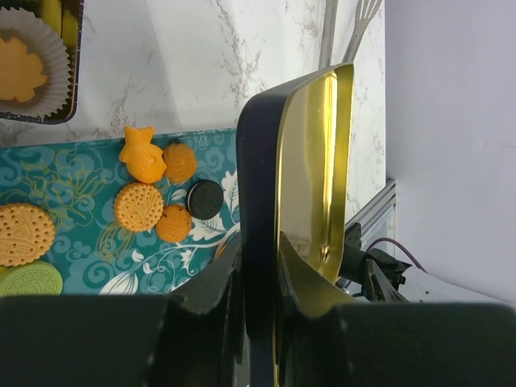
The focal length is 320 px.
Which is closer to the end-of-arm tool, the orange cookie or the gold-lined tin lid?

the gold-lined tin lid

left shift needed to align gripper with the open tin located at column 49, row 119? True or false?

true

I need to line up with the cookies. How far sideways? Round it.

11 centimetres left

Find the depth of the open tin. Round it.

21 centimetres

Along the tool's pointing axis, how far past the tip is the cookies? Round it.

11 centimetres

